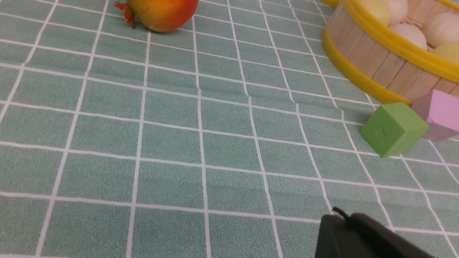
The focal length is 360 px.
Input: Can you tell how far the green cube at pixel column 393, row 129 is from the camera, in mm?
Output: 302 millimeters
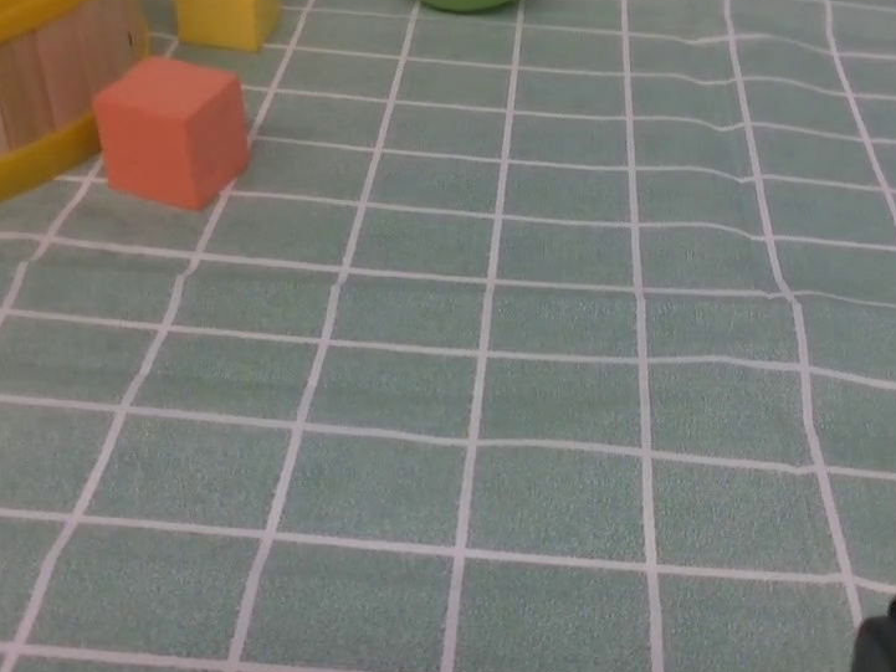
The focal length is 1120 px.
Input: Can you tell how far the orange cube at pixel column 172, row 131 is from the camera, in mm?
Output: 370 millimeters
